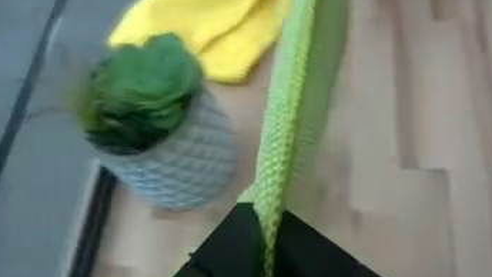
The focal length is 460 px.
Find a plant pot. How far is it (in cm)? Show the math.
Location: (177, 174)
Edges: (134, 189), (231, 131)
Span in the image = sqrt((231 - 134)^2 + (189 - 131)^2) = 113 px
Actual span ≈ 11.4 cm
Distance from the camera = focal length * actual span / span in the image = 460 * 11.4 / 113 = 46.4 cm
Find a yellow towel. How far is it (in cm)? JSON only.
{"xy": [224, 12], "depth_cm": 60.5}
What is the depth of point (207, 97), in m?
0.431
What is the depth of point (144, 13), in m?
0.641
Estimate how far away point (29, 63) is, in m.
2.087
